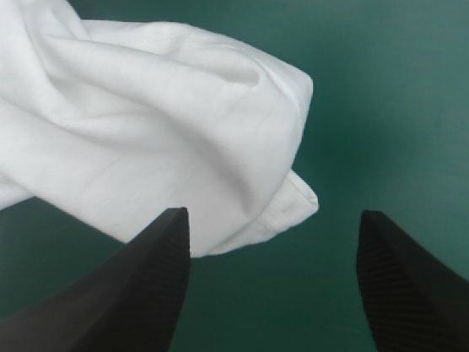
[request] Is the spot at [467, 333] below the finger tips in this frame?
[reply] yes
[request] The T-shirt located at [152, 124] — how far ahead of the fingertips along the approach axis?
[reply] 1.9 inches
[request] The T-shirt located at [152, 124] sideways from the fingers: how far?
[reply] left 1.8 inches
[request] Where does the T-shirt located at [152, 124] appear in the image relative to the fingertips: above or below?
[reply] above
